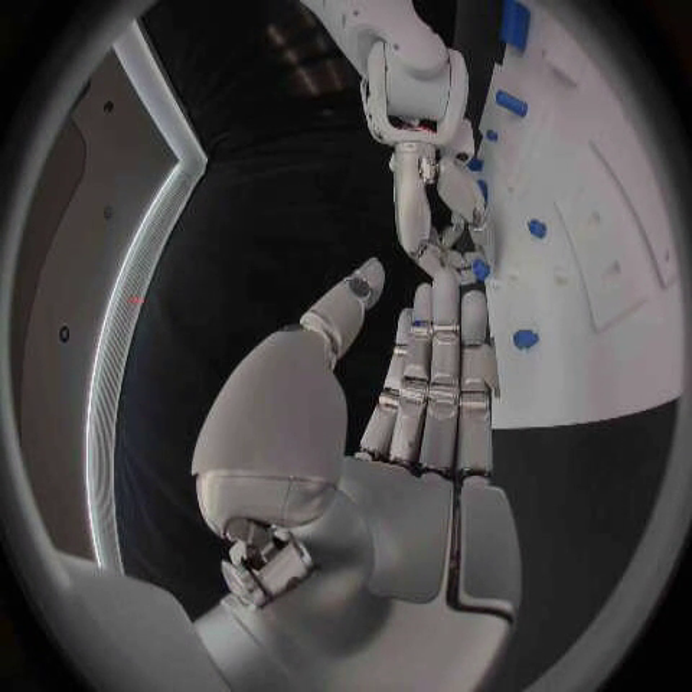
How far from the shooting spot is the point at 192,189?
983 millimetres

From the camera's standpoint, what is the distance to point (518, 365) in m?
0.191

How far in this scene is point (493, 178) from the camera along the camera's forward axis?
0.210 metres

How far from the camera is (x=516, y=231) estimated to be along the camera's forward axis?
17.9 cm

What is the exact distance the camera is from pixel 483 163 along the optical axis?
0.756ft
